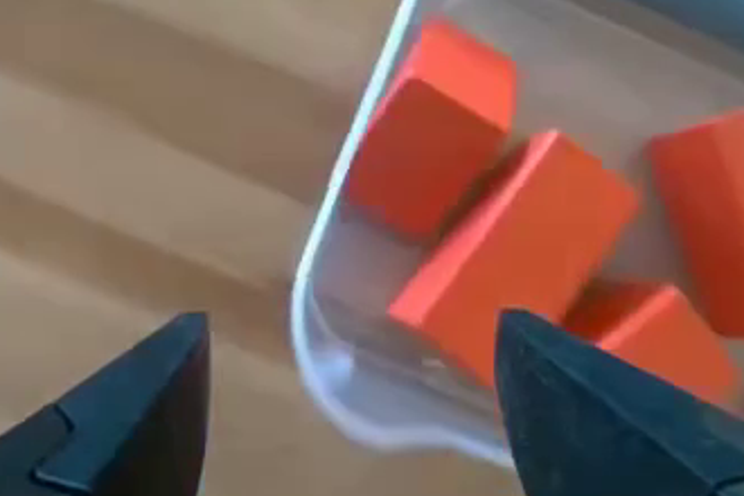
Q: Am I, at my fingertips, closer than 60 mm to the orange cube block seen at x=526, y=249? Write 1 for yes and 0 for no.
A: 0
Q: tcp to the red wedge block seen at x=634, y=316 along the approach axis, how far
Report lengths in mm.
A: 68
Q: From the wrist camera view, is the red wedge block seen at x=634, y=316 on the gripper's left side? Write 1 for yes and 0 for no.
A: 0
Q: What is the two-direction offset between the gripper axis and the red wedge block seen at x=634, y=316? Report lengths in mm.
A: right: 76; down: 33
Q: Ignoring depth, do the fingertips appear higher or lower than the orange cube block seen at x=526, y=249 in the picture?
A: lower
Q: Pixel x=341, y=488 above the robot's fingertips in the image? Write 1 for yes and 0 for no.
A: 0
